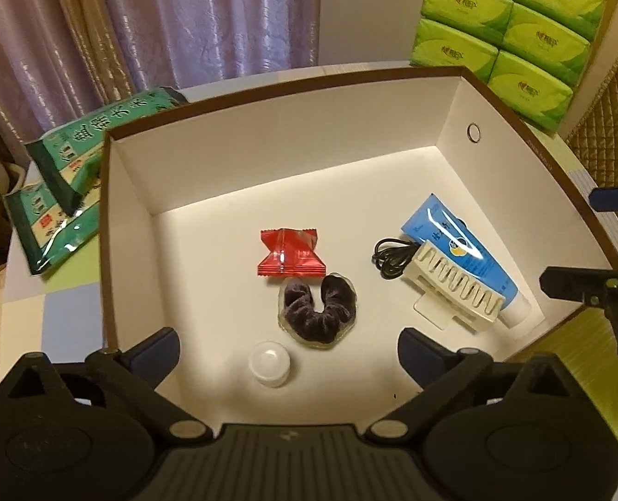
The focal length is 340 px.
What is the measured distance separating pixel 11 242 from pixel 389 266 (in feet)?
1.38

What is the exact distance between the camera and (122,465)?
0.146 feet

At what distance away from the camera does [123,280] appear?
19.2 cm

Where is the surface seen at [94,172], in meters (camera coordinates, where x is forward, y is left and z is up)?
(0.304, 0.224, 0.082)

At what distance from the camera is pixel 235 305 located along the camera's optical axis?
283mm

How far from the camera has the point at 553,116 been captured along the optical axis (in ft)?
1.30

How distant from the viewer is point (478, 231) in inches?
13.04

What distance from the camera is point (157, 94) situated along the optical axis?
38.6cm

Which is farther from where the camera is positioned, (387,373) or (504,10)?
(504,10)

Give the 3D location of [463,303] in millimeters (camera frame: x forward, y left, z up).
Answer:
(246, -120, -41)

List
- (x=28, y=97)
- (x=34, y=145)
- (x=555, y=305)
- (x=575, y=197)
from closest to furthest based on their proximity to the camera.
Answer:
1. (x=575, y=197)
2. (x=555, y=305)
3. (x=34, y=145)
4. (x=28, y=97)

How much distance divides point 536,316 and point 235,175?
0.33 m

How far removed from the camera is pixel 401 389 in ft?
0.82

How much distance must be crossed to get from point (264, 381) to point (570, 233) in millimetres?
274

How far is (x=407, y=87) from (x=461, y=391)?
11.58 inches

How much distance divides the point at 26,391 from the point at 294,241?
22.7cm

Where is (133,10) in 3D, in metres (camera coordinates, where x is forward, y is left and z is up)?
(0.857, 0.593, 0.832)

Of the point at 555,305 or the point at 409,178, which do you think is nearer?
the point at 555,305

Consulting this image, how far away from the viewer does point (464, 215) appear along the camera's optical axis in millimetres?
341

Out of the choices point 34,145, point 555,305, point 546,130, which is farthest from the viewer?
point 546,130

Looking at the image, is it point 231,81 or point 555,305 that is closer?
point 555,305

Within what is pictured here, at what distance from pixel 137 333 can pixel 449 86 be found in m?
0.35

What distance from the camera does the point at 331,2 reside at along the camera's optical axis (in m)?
0.98
